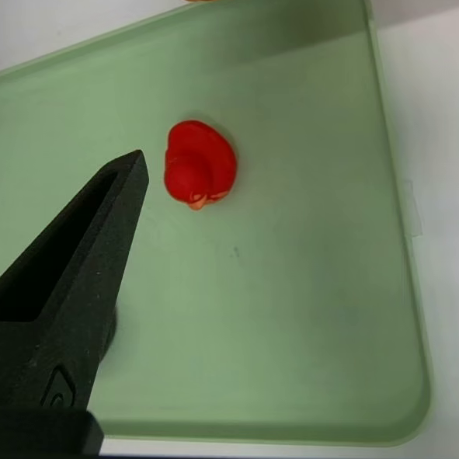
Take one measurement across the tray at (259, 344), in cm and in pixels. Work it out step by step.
Actual span ~ 27.8 cm
Opposite edges: (136, 23), (200, 438)
Span in pixels = sqrt((200 - 136)**2 + (438 - 23)**2) = 420 px
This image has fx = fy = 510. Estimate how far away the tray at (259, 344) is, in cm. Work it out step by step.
Depth = focal length * actual span / span in pixels = 510 * 27.8 / 420 = 33.8 cm
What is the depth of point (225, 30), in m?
0.316
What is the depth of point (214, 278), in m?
0.325
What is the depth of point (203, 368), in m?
0.330
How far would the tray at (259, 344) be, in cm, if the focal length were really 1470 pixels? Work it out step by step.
Depth = focal length * actual span / span in pixels = 1470 * 27.8 / 420 = 97.3 cm
